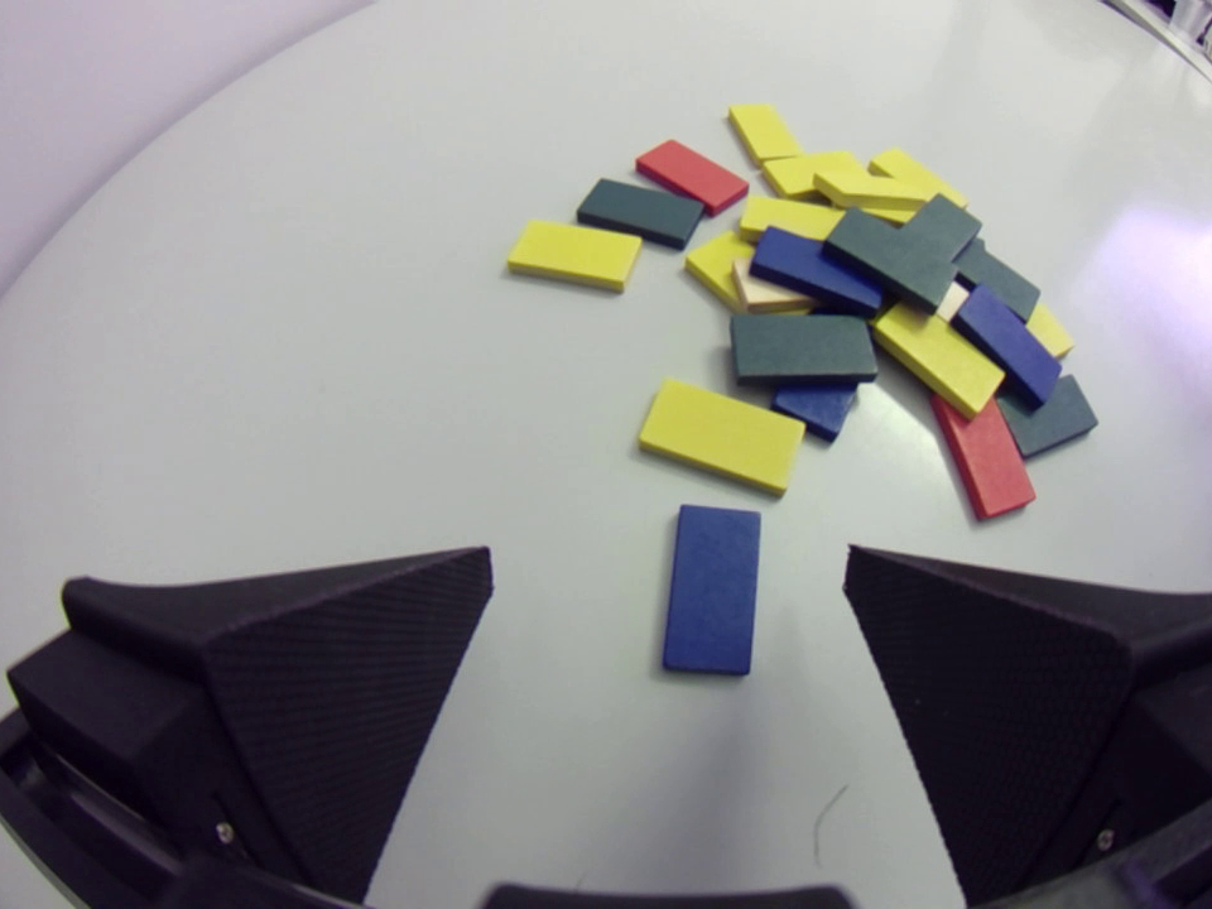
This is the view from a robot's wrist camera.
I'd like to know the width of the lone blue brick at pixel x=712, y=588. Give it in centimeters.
2.1 cm
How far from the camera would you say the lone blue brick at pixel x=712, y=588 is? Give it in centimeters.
13.6 cm
